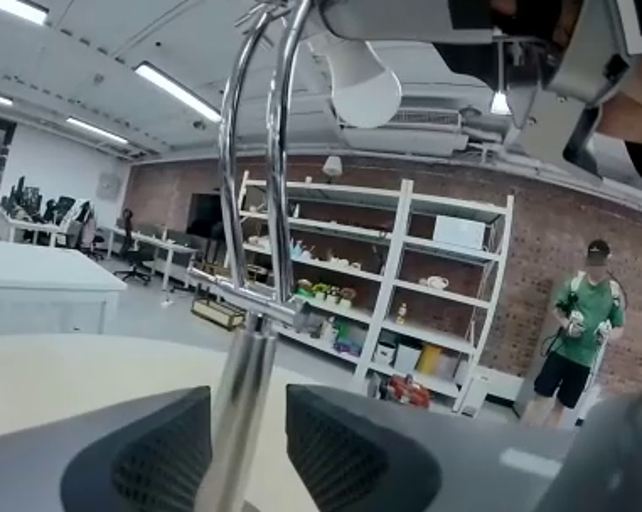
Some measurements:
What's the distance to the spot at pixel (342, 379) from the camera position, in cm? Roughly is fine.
About 230cm.
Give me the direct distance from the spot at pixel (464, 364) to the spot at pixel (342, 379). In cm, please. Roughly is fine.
About 143cm.
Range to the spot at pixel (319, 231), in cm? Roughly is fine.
About 324cm.
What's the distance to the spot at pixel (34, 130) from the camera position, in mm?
About 2656mm.
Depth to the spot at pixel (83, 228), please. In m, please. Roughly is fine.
About 2.54m.
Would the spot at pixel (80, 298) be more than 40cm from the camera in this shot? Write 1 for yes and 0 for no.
1
